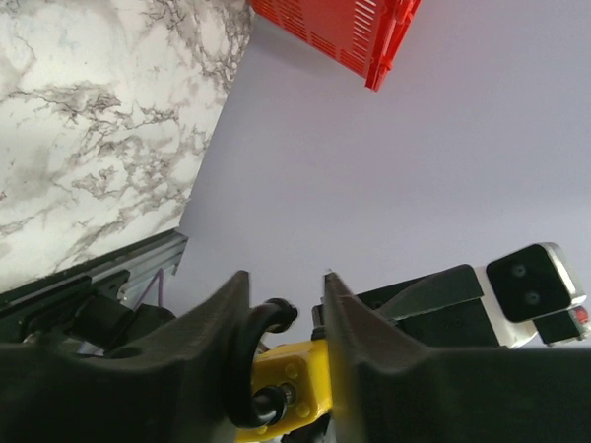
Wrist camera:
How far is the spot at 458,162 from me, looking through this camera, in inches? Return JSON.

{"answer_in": 27.3}

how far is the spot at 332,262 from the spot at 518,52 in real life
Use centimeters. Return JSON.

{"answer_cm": 49.6}

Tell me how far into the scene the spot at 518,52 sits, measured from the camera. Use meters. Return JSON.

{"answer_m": 0.655}

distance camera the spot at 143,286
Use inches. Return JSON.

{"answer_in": 28.2}

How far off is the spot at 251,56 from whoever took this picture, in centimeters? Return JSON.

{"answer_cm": 72.7}

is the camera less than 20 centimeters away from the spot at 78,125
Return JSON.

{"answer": false}

